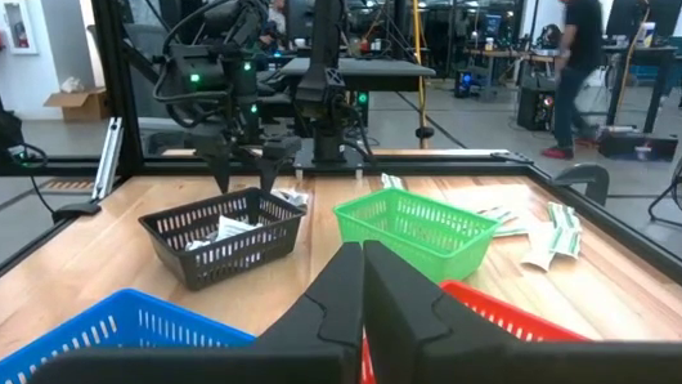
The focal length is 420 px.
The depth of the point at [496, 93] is 4422 mm.
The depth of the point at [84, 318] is 295 mm.
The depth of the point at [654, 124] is 3612 mm.
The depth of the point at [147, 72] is 720 mm.
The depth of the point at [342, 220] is 470 mm.
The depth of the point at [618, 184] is 2927 mm.
